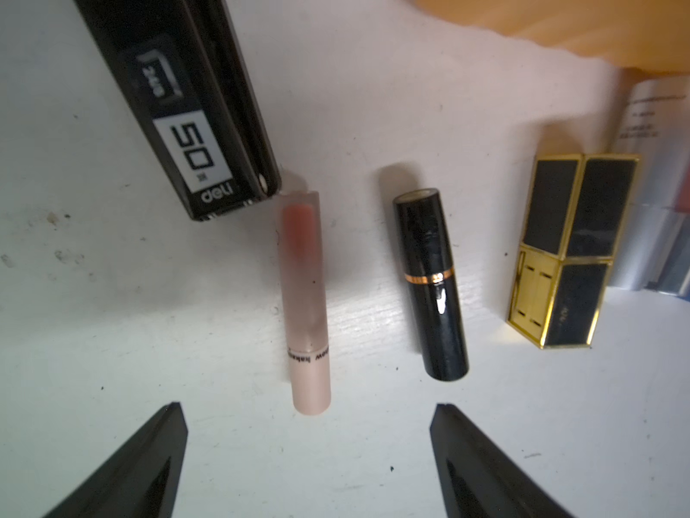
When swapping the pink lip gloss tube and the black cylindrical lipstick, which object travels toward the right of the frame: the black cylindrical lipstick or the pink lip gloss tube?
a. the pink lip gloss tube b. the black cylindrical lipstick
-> a
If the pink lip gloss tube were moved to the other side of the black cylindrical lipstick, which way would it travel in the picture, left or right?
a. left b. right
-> b
